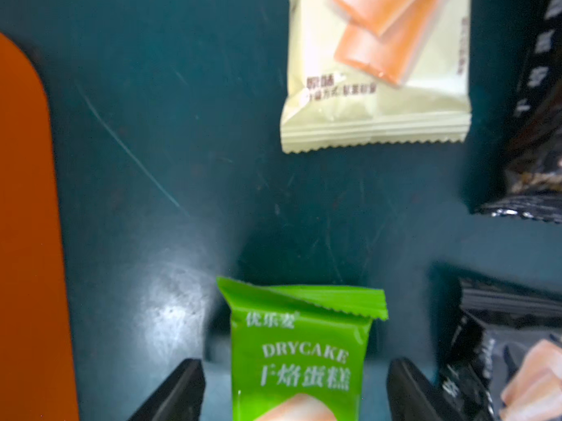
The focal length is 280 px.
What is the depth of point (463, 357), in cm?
9.6
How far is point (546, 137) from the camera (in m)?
0.07
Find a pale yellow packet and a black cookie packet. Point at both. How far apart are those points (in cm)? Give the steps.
Pale yellow packet: at (375, 89), depth ≈ 7.5 cm
Black cookie packet: at (520, 371), depth ≈ 9.0 cm
Gap in the image plane ≈ 9.5 cm
Depth gap = 9.0 - 7.5 = 1.5 cm
Total distance = √(gap in the image plane² + depth gap²) = √(9.5² + 1.5²) = 9.6 cm
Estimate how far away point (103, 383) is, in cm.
10.8
